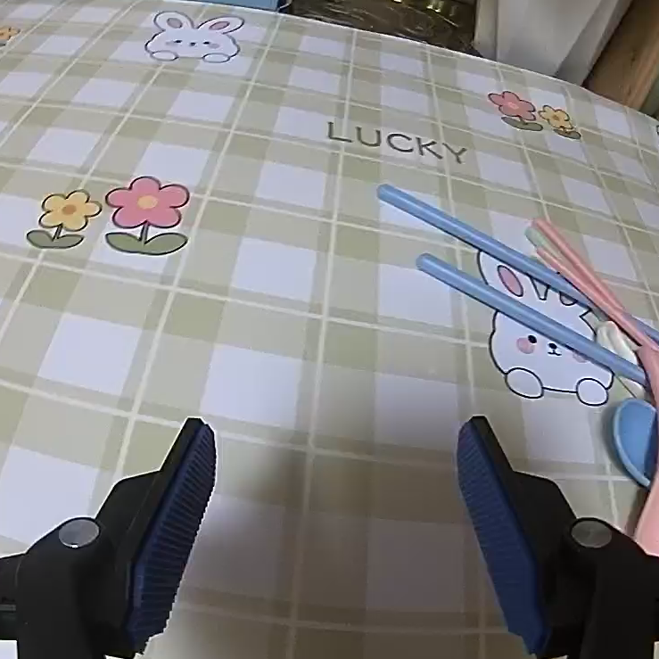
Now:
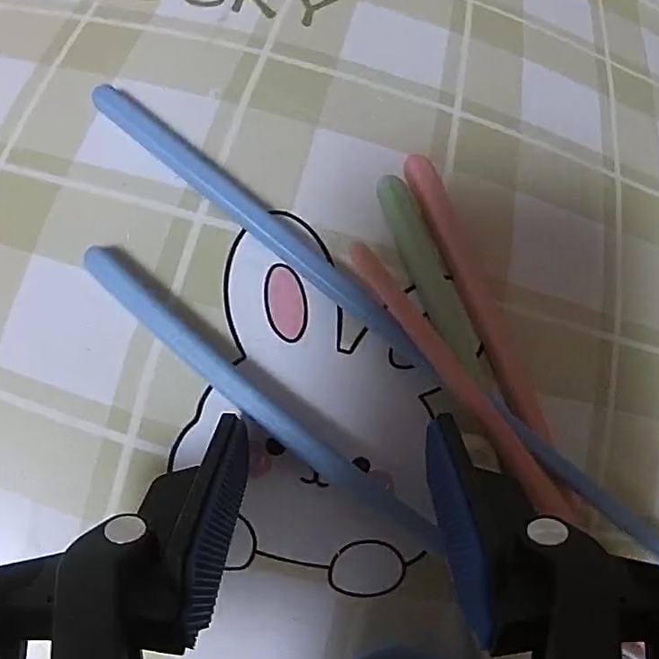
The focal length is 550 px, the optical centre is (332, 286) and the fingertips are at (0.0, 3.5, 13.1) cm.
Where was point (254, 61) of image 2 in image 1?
[445, 179]
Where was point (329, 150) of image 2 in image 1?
[498, 218]
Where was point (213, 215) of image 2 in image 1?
[463, 245]
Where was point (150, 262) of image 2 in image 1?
[446, 262]
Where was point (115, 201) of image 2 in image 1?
[411, 240]
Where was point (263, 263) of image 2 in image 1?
[493, 264]
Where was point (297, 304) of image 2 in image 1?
[516, 281]
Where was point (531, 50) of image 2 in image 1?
[562, 170]
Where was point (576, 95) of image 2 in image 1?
[590, 189]
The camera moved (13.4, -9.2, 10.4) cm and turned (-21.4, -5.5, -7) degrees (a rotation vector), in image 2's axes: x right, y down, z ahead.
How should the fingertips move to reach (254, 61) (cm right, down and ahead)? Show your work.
Same point in image 1: (445, 179)
Lens distortion: large, but it mostly cancels out here
With the camera's turn undone = (445, 179) rotated by (21.4, 5.5, 7) degrees = (554, -47)
Shift in x = 554 - 254 = 300 px
Pixels from centre = 554 - 332 = 222 px
Depth = (focal length · move right - pixels from centre · move ahead) / shift = (550 · 13.4 - 222 · 10.4) / 300 = (7370 - 2308.8) / 300 = 5061.2 / 300 = 16.9 cm
Right of the camera ≈ -2.6 cm
Down from the camera ≈ -7.4 cm
Offset = (right, down, depth) - fingertips = (-2.6, -7.4, 16.9) - (0.0, 3.5, 13.1) = (-2.6, -10.9, 3.8) cm
Between the fingers? no
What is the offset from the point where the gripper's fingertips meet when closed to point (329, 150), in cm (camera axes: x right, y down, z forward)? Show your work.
Same point in image 1: (498, 218)
Lens distortion: small
With the camera's turn undone = (498, 218) rotated by (21.4, 5.5, 7) degrees = (605, 10)
Shift in x = 605 - 329 = 276 px
Pixels from centre = 605 - 332 = 273 px
Depth = (focal length · move right - pixels from centre · move ahead) / shift = (550 · 13.4 - 273 · 10.4) / 276 = (7370 - 2839.2) / 276 = 4530.8 / 276 = 16.4 cm
Right of the camera = (x - centre x) · depth / focal length = (329 - 332) · 16.4 / 550 = -0.1 cm
Down from the camera = (y - centre y) · depth / focal length = (150 - 286) · 16.4 / 550 = -4.1 cm
Offset = (right, down, depth) - fingertips = (-0.1, -4.1, 16.4) - (0.0, 3.5, 13.1) = (-0.1, -7.6, 3.3) cm
Between the fingers? no
